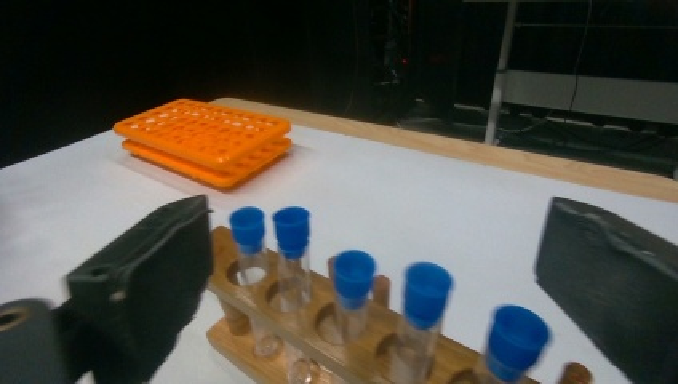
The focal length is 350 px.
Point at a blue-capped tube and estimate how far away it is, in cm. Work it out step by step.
Pixel: (427, 277)
Opposite edges: (400, 321), (440, 327)
Size in pixels = sqrt((440 - 400)**2 + (327 - 321)**2) = 40 px
True size ~ 1.4 cm
Depth = focal length * true size / size in pixels = 350 * 1.4 / 40 = 12.2 cm
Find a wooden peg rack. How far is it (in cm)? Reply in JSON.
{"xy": [354, 362], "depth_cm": 13.5}
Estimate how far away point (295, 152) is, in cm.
48.3
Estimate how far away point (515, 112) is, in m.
2.037
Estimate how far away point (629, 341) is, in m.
0.064
